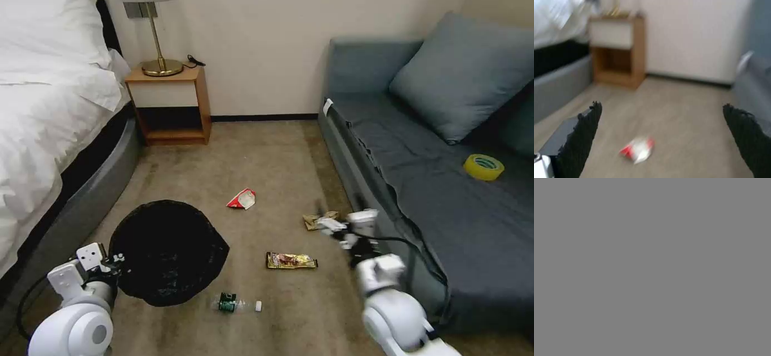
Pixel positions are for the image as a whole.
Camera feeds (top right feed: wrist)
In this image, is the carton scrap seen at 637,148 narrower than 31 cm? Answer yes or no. Yes.
